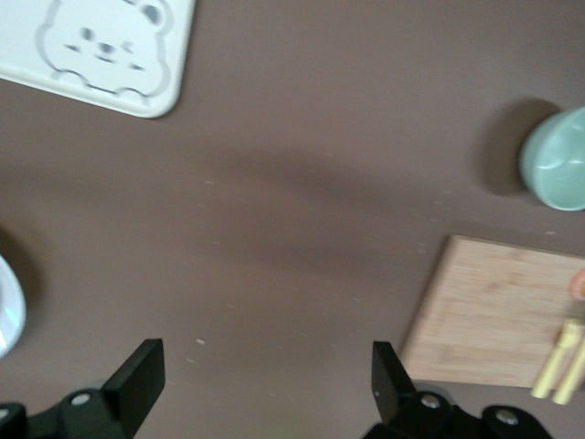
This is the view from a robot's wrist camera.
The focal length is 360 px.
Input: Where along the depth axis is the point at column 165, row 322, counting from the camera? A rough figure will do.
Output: Depth: 0.46 metres.
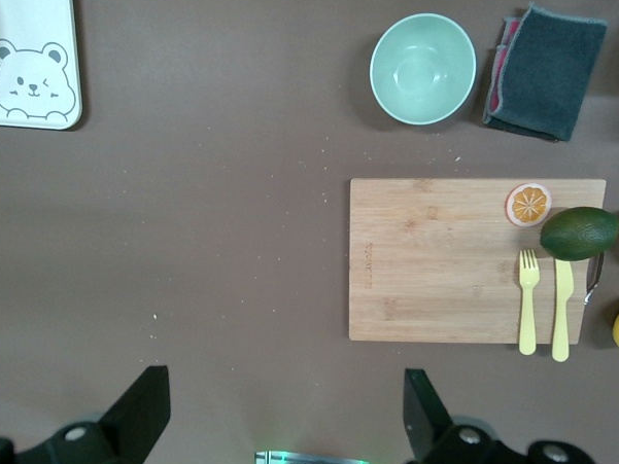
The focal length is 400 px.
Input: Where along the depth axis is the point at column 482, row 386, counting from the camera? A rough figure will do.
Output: Depth: 0.60 metres.
